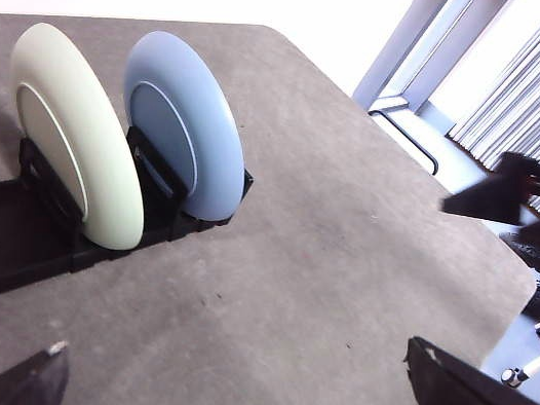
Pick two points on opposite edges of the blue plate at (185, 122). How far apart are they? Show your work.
Real span ~ 18.4 cm
Edge pixels: (137, 42), (236, 209)
Apparent span = sqrt((236 - 137)**2 + (209 - 42)**2) = 194 px
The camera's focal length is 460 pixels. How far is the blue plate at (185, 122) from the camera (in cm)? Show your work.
Distance = focal length * real span / apparent span = 460 * 18.4 / 194 = 43.6 cm
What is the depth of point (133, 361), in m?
0.419
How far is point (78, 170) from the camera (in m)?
0.353
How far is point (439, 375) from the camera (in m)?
0.102
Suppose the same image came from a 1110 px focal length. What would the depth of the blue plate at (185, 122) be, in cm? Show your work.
Distance = focal length * real span / apparent span = 1110 * 18.4 / 194 = 105.3 cm
